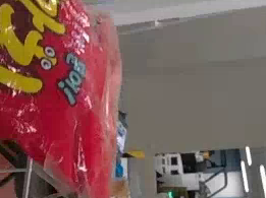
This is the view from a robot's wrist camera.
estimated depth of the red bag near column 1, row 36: 0.19 meters
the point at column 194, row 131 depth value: 2.18 meters
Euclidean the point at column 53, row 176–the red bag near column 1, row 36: 0.07 meters
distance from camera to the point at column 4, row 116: 0.17 meters
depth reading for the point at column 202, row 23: 1.83 meters
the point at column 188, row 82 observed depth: 1.86 meters
